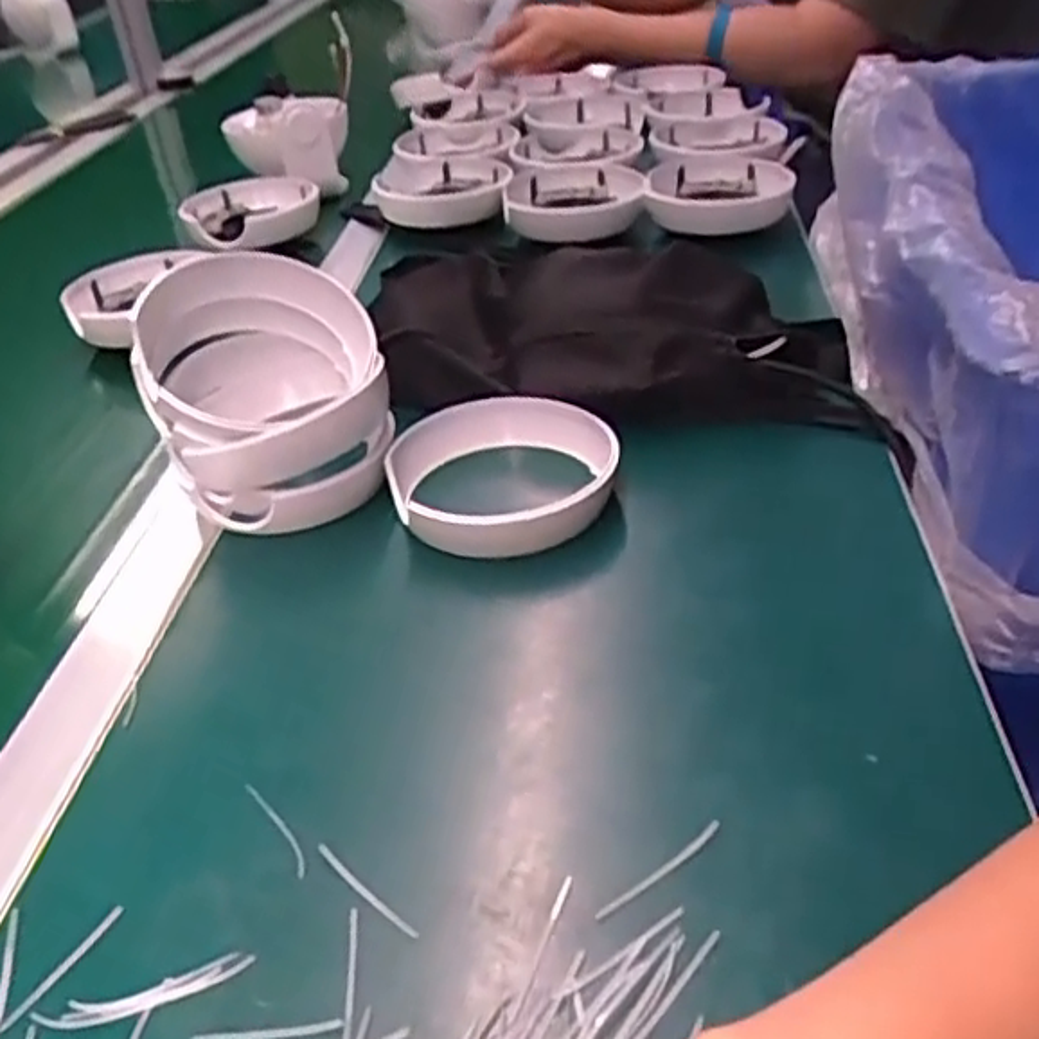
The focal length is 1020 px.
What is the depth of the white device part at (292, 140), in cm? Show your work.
Edges: (221, 132), (348, 132)
Physical size ≈ 11.9 cm
Apparent size = 348 − 221 = 127 px
Distance from the camera = focal length × physical size / apparent size = 1020 × 11.9 / 127 = 95.6 cm
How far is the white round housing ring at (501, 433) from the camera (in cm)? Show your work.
Edges: (384, 462), (620, 462)
Physical size ≈ 12.1 cm
Apparent size = 620 − 384 = 236 px
Distance from the camera = focal length × physical size / apparent size = 1020 × 12.1 / 236 = 52.3 cm
